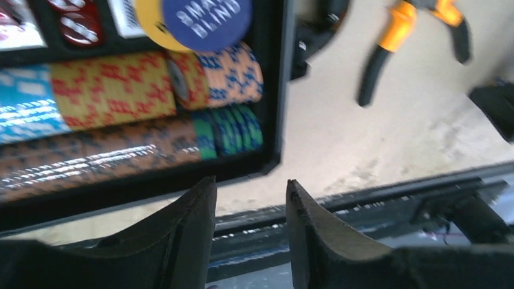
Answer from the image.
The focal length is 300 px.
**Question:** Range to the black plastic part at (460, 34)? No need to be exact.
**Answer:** 253 millimetres

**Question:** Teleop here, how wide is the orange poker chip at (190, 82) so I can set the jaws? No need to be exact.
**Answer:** 20 millimetres

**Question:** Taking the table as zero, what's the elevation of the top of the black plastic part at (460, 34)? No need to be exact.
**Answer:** 15 millimetres

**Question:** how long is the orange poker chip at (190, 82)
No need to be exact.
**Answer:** 34 millimetres

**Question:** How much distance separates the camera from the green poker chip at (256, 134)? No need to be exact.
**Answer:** 210 millimetres

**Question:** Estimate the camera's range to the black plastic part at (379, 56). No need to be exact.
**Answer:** 245 millimetres

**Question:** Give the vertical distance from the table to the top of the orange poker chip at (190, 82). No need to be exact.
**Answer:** 46 millimetres

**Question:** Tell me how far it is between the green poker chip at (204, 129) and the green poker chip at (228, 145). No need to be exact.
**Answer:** 21 millimetres

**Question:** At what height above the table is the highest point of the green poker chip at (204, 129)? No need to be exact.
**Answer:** 48 millimetres

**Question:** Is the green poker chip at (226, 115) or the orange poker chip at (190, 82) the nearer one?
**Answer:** The orange poker chip

